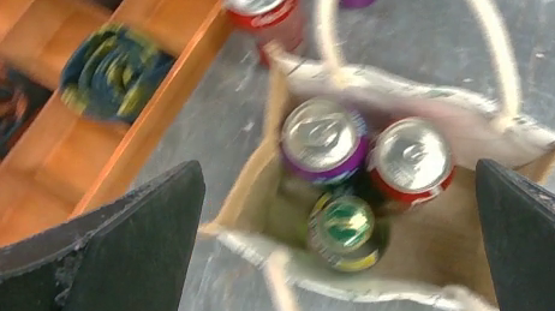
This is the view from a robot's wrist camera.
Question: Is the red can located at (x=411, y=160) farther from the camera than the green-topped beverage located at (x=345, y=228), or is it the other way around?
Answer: the red can

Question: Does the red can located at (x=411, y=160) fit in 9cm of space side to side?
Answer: yes

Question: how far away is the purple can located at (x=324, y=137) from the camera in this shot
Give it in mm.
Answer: 343mm

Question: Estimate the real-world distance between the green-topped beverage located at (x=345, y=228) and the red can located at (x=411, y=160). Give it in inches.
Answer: 4in

